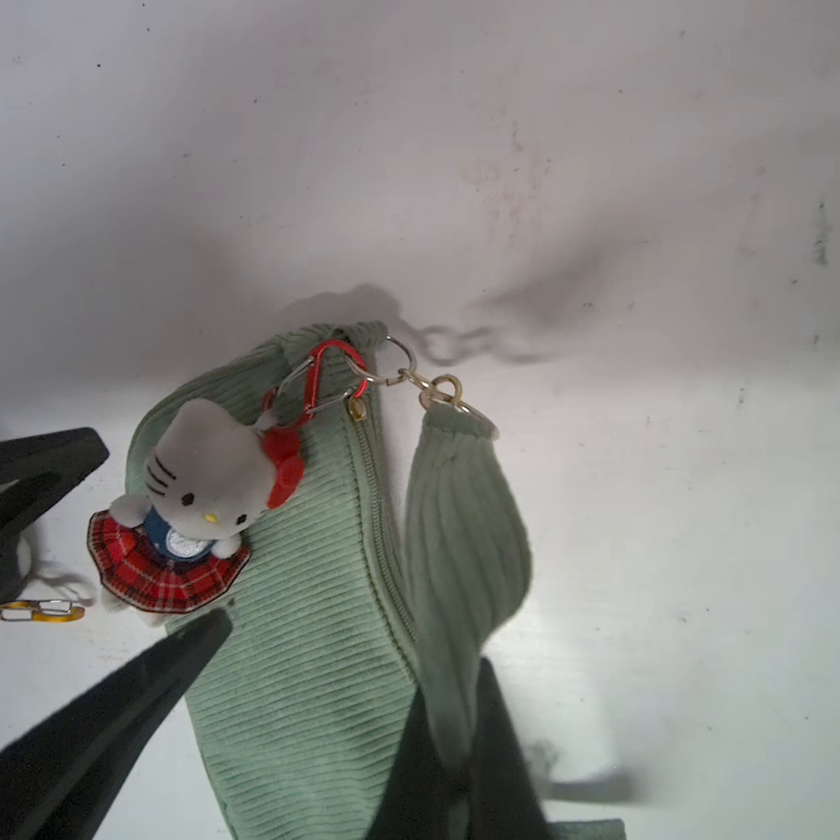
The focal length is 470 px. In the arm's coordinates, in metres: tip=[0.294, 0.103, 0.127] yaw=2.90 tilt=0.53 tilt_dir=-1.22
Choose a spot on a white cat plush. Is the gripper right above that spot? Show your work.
White cat plush: pixel (206, 474)
Going straight down, the gripper lands at: (541, 529)
Gap right in the picture ≈ -0.128 m
Gap up in the picture ≈ 0.025 m
Picture right, in the arm's axes = (cos(yaw), sin(yaw)) = (cos(2.90), sin(2.90)) = (-0.971, 0.239)
Picture up, in the arm's axes = (-sin(yaw), cos(yaw)) = (-0.239, -0.971)
Move = gap right × picture right + gap up × picture up = -0.128 × (-0.971, 0.239) + 0.025 × (-0.239, -0.971) = (0.118, -0.055) m
Goal = tip + move = (0.294, 0.103) + (0.118, -0.055) = (0.412, 0.048) m
Length of the move = √(0.118² + (-0.055)²) = 0.130 m
Lined up (within 0.02 m)? 0.130 ≥ 0.02, so no
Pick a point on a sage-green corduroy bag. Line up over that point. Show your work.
Sage-green corduroy bag: pixel (304, 656)
Going straight down, the gripper lands at: (541, 529)
Gap right in the picture ≈ -0.108 m
Gap up in the picture ≈ -0.060 m
Picture right, in the arm's axes = (cos(yaw), sin(yaw)) = (cos(2.90), sin(2.90)) = (-0.971, 0.239)
Picture up, in the arm's axes = (-sin(yaw), cos(yaw)) = (-0.239, -0.971)
Move = gap right × picture right + gap up × picture up = -0.108 × (-0.971, 0.239) + (-0.060) × (-0.239, -0.971) = (0.119, 0.032) m
Goal = tip + move = (0.294, 0.103) + (0.119, 0.032) = (0.413, 0.135) m
Length of the move = √(0.119² + 0.032²) = 0.123 m
Already lined up (within 0.02 m)? 0.123 ≥ 0.02, so no
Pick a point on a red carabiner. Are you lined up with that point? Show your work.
Red carabiner: pixel (321, 379)
Going straight down, the gripper lands at: (541, 529)
Gap right in the picture ≈ -0.092 m
Gap up in the picture ≈ 0.061 m
Picture right, in the arm's axes = (cos(yaw), sin(yaw)) = (cos(2.90), sin(2.90)) = (-0.971, 0.239)
Picture up, in the arm's axes = (-sin(yaw), cos(yaw)) = (-0.239, -0.971)
Move = gap right × picture right + gap up × picture up = -0.092 × (-0.971, 0.239) + 0.061 × (-0.239, -0.971) = (0.075, -0.081) m
Goal = tip + move = (0.294, 0.103) + (0.075, -0.081) = (0.369, 0.022) m
Length of the move = √(0.075² + (-0.081)²) = 0.110 m
Lined up (within 0.02 m)? 0.110 ≥ 0.02, so no
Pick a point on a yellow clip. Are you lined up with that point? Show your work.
Yellow clip: pixel (34, 610)
Going straight down, the gripper lands at: (541, 529)
Gap right in the picture ≈ -0.313 m
Gap up in the picture ≈ -0.071 m
Picture right, in the arm's axes = (cos(yaw), sin(yaw)) = (cos(2.90), sin(2.90)) = (-0.971, 0.239)
Picture up, in the arm's axes = (-sin(yaw), cos(yaw)) = (-0.239, -0.971)
Move = gap right × picture right + gap up × picture up = -0.313 × (-0.971, 0.239) + (-0.071) × (-0.239, -0.971) = (0.321, -0.006) m
Goal = tip + move = (0.294, 0.103) + (0.321, -0.006) = (0.615, 0.097) m
Length of the move = √(0.321² + (-0.006)²) = 0.321 m
Lined up (within 0.02 m)? 0.321 ≥ 0.02, so no
